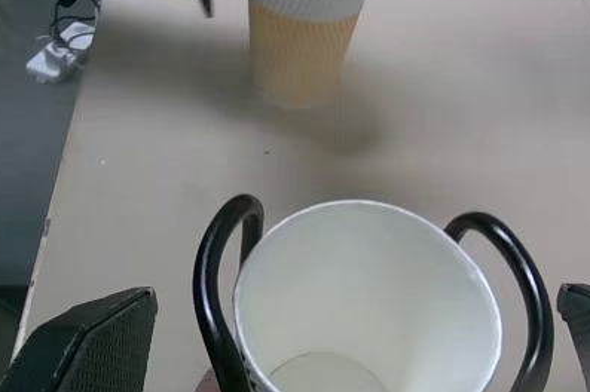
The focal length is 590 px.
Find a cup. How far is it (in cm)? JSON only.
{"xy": [302, 27], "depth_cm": 31.5}
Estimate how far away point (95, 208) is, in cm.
30.0
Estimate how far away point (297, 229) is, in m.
0.157
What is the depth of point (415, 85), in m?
0.399
